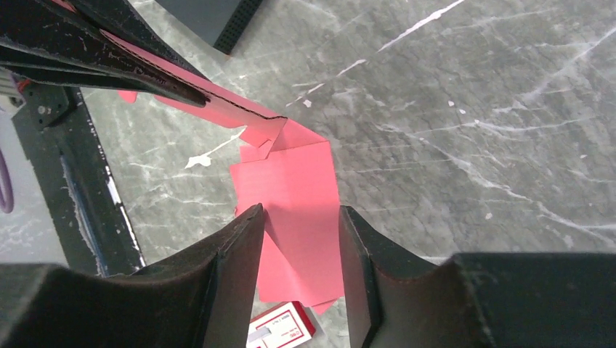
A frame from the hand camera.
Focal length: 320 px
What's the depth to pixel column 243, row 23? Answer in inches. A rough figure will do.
12 inches
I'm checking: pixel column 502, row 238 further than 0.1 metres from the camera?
yep
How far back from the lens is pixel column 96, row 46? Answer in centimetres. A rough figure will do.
11 centimetres
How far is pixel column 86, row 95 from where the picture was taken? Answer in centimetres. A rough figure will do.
39 centimetres
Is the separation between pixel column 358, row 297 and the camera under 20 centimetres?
yep
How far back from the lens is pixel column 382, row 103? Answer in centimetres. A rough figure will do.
27 centimetres
